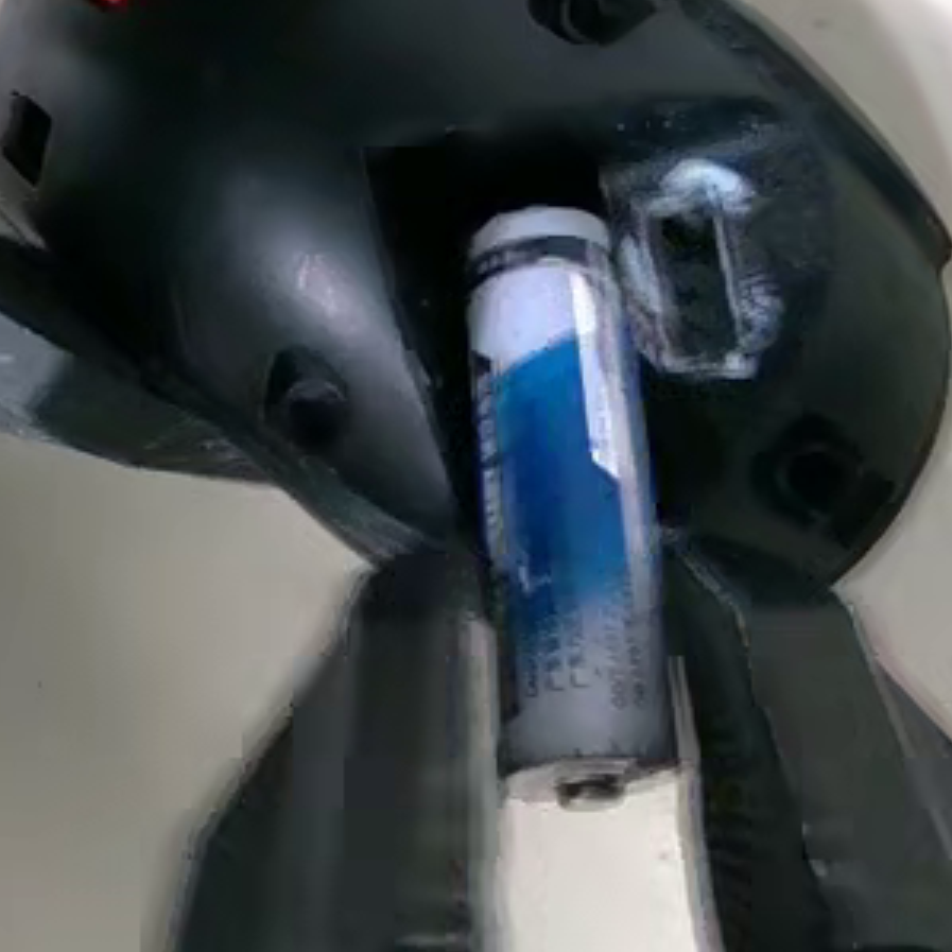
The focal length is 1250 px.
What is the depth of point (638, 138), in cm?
10.9
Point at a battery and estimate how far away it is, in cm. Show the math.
Pixel: (568, 517)
Edge pixels: (546, 207), (591, 801)
Apparent size = √((591 - 546)² + (801 - 207)²) = 596 px
Real size ≈ 5.0 cm
Distance from the camera = focal length · real size / apparent size = 1250 · 5.0 / 596 = 10.5 cm
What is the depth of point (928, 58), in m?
0.12
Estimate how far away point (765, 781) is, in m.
0.07
